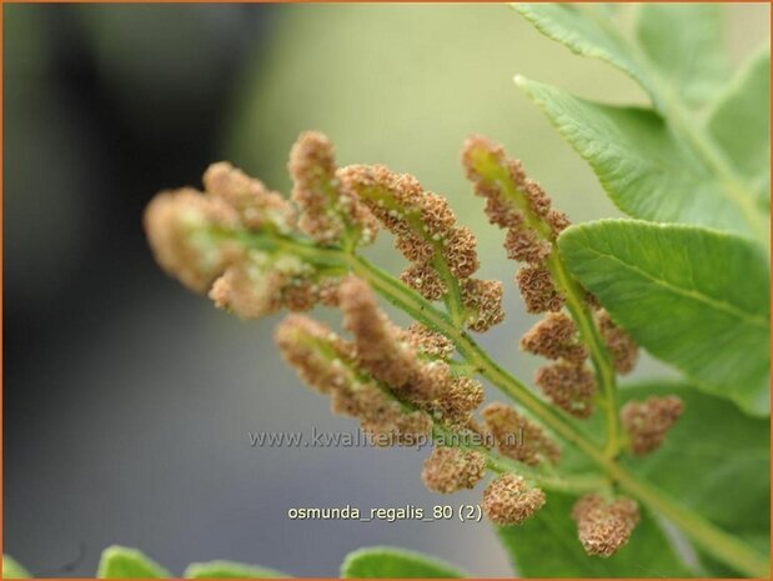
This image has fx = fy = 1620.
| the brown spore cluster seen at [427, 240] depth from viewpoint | 14.9 cm |
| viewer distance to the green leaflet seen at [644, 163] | 16.9 cm |
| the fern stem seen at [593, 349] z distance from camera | 16.3 cm |
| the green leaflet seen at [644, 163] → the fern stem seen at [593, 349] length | 2.1 cm |
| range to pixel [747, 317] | 16.8 cm |
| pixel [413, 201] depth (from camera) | 14.7 cm |
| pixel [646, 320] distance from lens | 16.3 cm |
